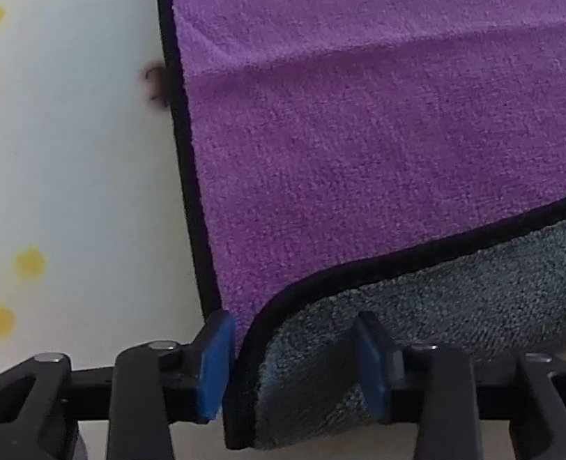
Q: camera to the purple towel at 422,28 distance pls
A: approx. 0.212 m
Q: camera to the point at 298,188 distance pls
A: approx. 0.190 m
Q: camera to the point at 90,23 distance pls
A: approx. 0.217 m
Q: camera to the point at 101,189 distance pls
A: approx. 0.193 m
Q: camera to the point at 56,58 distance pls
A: approx. 0.212 m
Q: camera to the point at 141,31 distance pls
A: approx. 0.215 m
